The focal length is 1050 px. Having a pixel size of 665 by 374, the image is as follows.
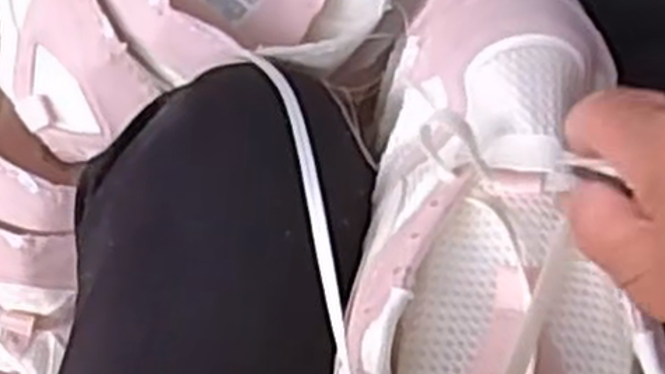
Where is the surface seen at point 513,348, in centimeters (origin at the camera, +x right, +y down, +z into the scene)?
(5.9, 5.2, 33.9)

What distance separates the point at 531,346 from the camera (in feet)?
1.125

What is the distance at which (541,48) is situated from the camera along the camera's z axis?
0.399 meters

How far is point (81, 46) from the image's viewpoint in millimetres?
483

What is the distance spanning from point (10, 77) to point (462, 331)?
268mm

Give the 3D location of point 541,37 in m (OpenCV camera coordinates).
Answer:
(0.077, -0.055, 0.400)

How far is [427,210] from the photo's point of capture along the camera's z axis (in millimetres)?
379

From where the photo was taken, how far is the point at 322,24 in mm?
538

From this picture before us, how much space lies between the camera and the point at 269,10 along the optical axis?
0.532m

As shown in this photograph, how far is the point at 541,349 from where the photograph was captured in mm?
348

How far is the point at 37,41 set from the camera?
0.492m

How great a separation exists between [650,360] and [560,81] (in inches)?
4.30

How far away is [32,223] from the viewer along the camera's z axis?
0.494 meters

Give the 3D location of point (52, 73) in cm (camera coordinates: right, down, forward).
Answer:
(-13.2, -5.3, 49.7)
